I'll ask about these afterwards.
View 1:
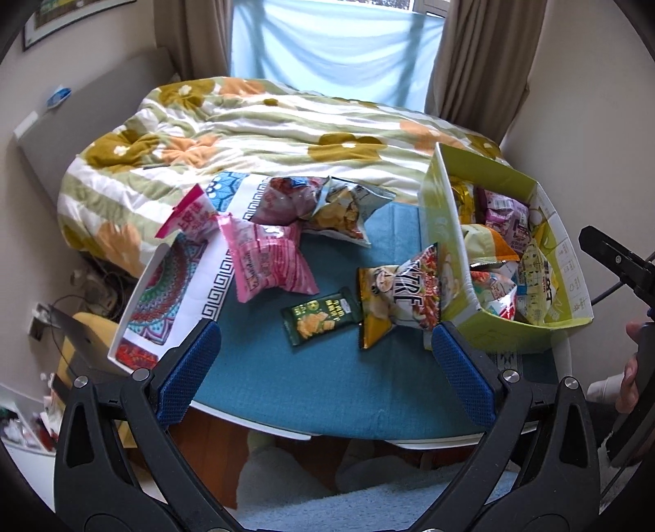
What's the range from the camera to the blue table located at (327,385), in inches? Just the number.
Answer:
10.7
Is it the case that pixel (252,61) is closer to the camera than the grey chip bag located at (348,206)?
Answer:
no
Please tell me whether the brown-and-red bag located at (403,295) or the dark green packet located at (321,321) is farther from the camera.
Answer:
dark green packet
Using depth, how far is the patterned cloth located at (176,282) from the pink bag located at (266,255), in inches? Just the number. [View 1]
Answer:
6.4
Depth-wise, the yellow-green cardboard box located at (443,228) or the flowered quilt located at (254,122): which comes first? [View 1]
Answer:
yellow-green cardboard box
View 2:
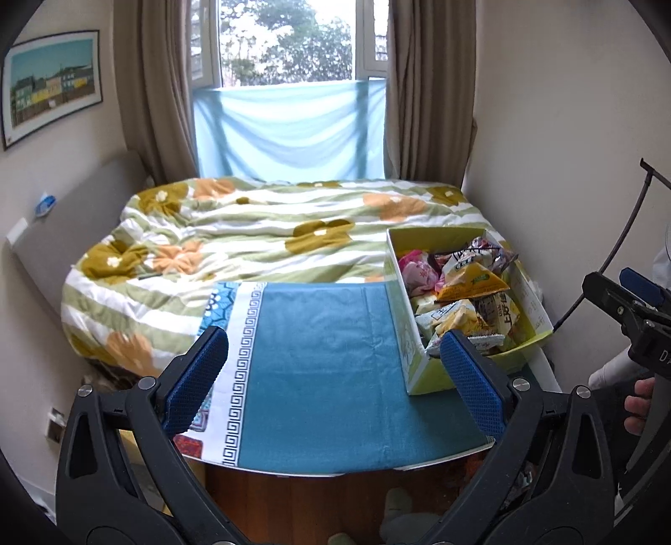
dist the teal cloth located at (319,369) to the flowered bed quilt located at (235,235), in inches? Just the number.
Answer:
31.9
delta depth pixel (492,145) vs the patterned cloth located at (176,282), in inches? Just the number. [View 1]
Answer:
28.3
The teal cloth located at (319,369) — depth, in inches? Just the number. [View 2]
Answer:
16.7
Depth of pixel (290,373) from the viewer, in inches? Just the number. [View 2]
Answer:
16.5
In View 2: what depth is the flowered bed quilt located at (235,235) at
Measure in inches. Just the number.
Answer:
41.9
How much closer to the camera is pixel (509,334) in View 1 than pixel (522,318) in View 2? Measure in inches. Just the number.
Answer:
6.0
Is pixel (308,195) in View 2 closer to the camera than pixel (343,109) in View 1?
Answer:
no
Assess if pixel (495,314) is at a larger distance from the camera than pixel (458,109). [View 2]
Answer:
no
